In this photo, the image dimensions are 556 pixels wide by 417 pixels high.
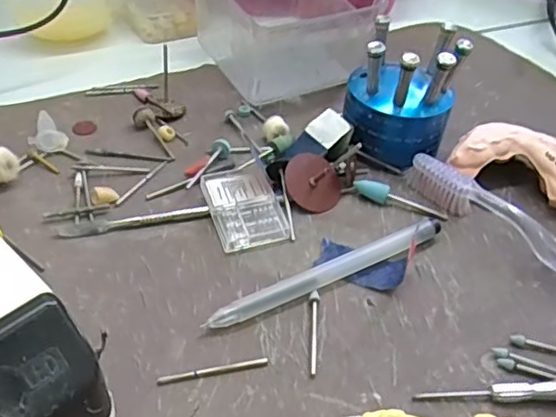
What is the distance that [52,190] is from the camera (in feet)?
1.012

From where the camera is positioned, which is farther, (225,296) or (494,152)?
(494,152)

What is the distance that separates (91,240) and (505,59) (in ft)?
1.091

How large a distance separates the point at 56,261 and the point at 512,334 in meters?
0.204

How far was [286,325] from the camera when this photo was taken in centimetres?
25.9

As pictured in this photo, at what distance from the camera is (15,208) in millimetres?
296

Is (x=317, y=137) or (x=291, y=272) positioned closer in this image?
(x=291, y=272)

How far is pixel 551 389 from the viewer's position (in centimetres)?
23.9

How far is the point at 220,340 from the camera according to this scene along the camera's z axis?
0.251 metres

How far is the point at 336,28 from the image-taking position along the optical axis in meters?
0.365

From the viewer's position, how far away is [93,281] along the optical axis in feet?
0.880

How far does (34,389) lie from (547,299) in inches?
8.87

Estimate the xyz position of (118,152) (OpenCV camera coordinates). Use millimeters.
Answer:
(-90, -31, 336)

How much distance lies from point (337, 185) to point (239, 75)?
0.105 metres

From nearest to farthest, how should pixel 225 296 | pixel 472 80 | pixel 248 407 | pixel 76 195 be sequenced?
pixel 248 407 < pixel 225 296 < pixel 76 195 < pixel 472 80

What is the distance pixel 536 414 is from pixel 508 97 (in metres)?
0.242

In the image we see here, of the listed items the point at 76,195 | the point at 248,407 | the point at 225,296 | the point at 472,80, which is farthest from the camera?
the point at 472,80

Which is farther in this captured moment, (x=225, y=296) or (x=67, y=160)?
(x=67, y=160)

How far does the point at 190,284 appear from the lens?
0.272 meters

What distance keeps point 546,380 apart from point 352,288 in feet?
0.281

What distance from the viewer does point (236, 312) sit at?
255mm

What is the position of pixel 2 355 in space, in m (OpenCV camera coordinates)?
(-0.076, 0.041, 0.163)

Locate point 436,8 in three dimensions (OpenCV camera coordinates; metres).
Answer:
(0.148, -0.188, 0.578)
